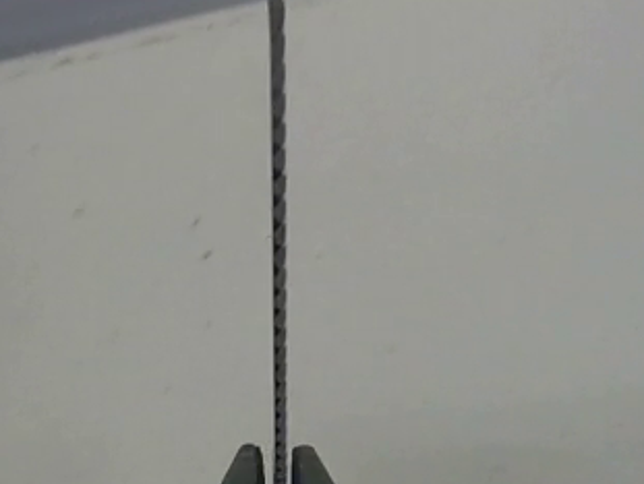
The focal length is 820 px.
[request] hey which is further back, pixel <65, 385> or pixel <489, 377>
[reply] Of pixel <65, 385> and pixel <489, 377>, the camera is farther from pixel <65, 385>.
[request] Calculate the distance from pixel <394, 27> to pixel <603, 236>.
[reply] A straight line from pixel <394, 27> to pixel <603, 236> would be 20.3 centimetres long.
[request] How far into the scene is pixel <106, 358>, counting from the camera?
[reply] From the lens, pixel <106, 358> is about 45.7 centimetres away.
